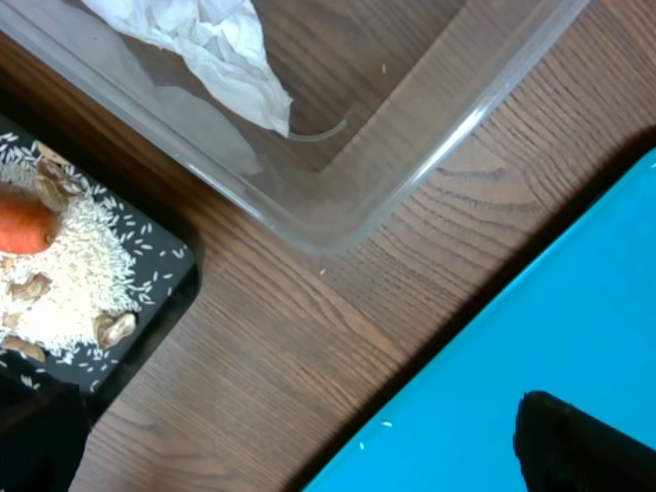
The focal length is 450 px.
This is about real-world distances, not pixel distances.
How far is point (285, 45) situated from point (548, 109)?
0.15 m

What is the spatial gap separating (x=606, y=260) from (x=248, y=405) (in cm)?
24.7

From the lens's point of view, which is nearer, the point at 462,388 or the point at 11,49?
the point at 11,49

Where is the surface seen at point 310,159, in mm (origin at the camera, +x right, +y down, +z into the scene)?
(-10, -49, 254)

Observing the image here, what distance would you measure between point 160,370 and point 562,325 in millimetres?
264

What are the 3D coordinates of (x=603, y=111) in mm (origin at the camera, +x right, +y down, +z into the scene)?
(150, -73, 254)

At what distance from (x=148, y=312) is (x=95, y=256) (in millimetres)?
47

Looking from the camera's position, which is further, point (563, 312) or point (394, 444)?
point (394, 444)

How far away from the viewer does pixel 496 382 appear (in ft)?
1.01

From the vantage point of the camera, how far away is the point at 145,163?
25.2 centimetres

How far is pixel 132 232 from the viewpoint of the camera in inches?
10.30

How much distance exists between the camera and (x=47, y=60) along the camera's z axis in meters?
0.14

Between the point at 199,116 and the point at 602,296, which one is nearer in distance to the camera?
the point at 199,116

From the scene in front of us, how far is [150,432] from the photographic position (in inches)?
12.43

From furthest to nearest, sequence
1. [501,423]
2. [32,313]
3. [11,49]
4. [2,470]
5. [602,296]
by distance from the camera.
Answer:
[501,423]
[602,296]
[32,313]
[11,49]
[2,470]

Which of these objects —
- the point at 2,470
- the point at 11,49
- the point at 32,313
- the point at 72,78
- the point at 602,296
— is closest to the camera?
the point at 2,470

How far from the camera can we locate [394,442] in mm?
320

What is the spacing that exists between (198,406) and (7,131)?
8.19 inches

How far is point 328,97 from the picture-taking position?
245mm

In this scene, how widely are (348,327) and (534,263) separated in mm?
118

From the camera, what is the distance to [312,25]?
23.2cm

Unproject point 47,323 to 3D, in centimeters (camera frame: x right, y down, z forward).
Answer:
(-17.6, 4.9, 27.3)

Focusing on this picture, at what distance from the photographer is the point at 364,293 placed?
285 millimetres
